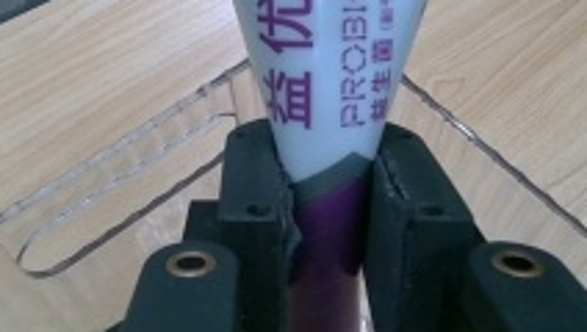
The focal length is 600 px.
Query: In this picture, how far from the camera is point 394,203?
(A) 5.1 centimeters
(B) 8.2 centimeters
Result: B
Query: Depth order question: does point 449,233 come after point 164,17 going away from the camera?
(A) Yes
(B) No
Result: B
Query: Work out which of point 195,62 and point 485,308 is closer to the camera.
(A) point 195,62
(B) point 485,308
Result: B
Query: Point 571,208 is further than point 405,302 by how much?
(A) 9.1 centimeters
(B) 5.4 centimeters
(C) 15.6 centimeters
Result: C
